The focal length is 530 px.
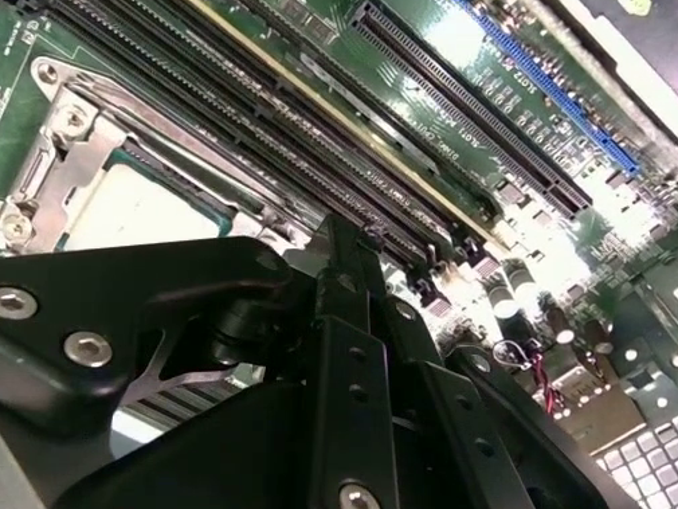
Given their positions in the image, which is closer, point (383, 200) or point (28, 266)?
point (28, 266)

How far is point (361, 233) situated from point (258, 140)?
4.2cm

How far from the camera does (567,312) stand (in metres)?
0.198

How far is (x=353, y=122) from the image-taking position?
15.6 cm

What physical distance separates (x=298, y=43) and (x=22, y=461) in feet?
0.395

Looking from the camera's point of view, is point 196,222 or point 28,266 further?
point 196,222

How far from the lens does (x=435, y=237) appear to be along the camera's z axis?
175 millimetres

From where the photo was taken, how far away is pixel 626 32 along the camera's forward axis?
0.262 feet

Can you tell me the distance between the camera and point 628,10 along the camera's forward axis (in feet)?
0.257

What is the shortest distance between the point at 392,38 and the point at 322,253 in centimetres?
5.7

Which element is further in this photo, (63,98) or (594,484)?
(63,98)

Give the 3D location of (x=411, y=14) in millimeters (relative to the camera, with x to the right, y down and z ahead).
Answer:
(19, -63, 143)

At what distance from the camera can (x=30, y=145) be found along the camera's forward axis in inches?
6.30

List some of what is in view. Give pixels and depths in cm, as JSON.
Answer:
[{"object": "cpu", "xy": [147, 206], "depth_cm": 16.3}]

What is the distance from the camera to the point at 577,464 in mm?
96

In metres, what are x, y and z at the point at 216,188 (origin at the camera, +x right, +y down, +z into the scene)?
(-0.038, -0.021, 0.165)

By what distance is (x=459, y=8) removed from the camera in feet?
0.467

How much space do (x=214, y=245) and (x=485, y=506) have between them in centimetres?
6.7
